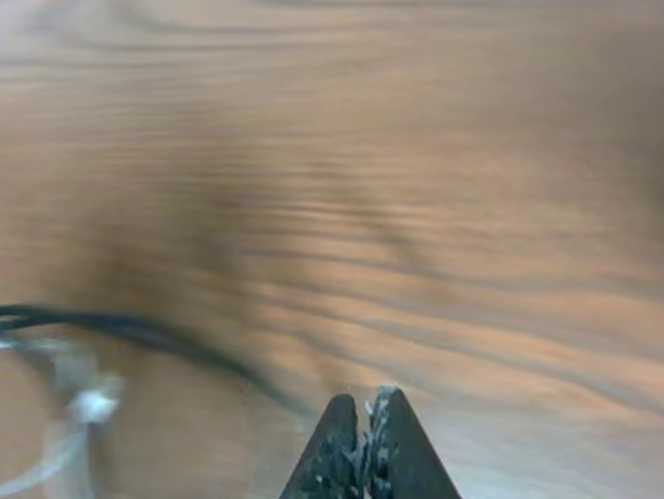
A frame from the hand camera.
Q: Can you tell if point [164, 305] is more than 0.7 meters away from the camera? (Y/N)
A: N
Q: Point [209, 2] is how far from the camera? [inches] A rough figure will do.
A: The depth is 15 inches.
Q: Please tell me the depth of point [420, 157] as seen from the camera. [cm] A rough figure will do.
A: The depth is 30 centimeters.
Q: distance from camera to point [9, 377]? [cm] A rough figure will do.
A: Depth: 39 centimeters.
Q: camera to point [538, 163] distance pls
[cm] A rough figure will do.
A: Around 27 centimeters.
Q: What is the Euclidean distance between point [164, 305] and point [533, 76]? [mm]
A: ~238 millimeters
